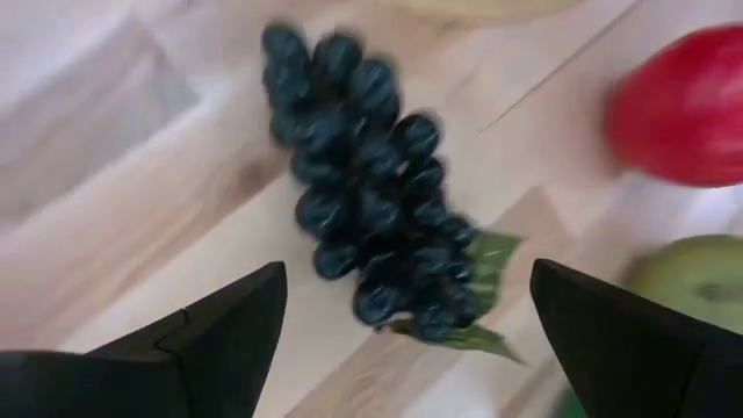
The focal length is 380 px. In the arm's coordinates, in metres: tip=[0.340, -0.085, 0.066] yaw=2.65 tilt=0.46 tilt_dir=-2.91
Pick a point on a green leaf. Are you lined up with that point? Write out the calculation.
Green leaf: pixel (491, 250)
Spot straight below the gripper: (365, 256)
Offset right in the image ~ 0.082 m
Offset up in the image ~ -0.006 m
Image right, in the arm's axes = (cos(yaw), sin(yaw)) = (cos(2.65), sin(2.65)) = (-0.882, 0.472)
Image up, in the arm's axes = (-sin(yaw), cos(yaw)) = (-0.472, -0.882)
Move = offset right * image right + offset up * image up = 0.082 * (-0.882, 0.472) + (-0.006) * (-0.472, -0.882) = (-0.069, 0.044) m
New position = tip + move = (0.340, -0.085) + (-0.069, 0.044) = (0.271, -0.041) m
Distance to move = sqrt((-0.069)**2 + 0.044**2) = 0.082 m
Lined up (within 0.02 m)? 0.082 >= 0.02, so no
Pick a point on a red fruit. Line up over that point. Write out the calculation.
Red fruit: pixel (675, 117)
Spot straight below the gripper: (365, 256)
Offset right in the image ~ 0.150 m
Offset up in the image ~ 0.060 m
Image right, in the arm's axes = (cos(yaw), sin(yaw)) = (cos(2.65), sin(2.65)) = (-0.882, 0.472)
Image up, in the arm's axes = (-sin(yaw), cos(yaw)) = (-0.472, -0.882)
Move = offset right * image right + offset up * image up = 0.150 * (-0.882, 0.472) + 0.060 * (-0.472, -0.882) = (-0.161, 0.018) m
New position = tip + move = (0.340, -0.085) + (-0.161, 0.018) = (0.179, -0.067) m
Distance to move = sqrt((-0.161)**2 + 0.018**2) = 0.162 m
Already lined up (within 0.02 m)? 0.162 >= 0.02, so no
